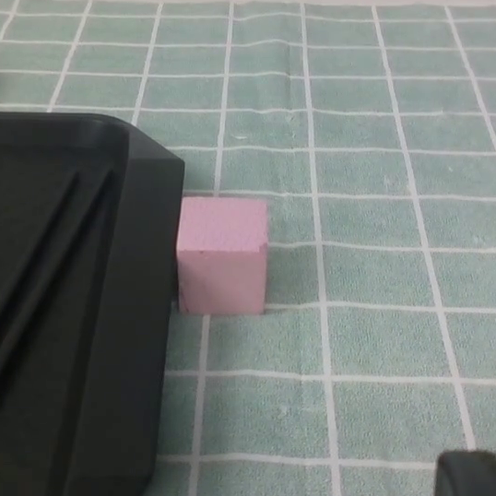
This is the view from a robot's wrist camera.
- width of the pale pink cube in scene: 36 mm
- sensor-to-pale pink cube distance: 336 mm
